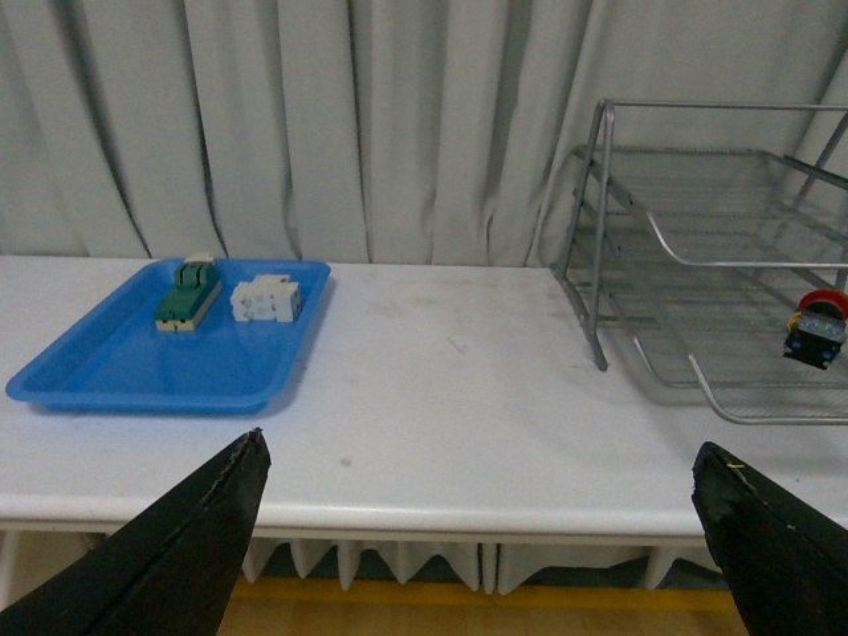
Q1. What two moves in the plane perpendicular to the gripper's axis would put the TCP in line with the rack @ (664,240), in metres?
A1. Right by 0.202 m, then down by 0.096 m.

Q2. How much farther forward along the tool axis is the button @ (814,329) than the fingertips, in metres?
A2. 0.290 m.

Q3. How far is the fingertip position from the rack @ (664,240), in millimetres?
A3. 422 mm.

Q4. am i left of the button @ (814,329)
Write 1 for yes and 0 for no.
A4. 1

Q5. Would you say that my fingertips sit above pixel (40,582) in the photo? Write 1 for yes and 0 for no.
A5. 1.

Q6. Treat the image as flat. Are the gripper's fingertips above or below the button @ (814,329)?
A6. Below.

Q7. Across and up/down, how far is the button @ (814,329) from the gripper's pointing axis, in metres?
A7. Right by 0.310 m, then down by 0.147 m.

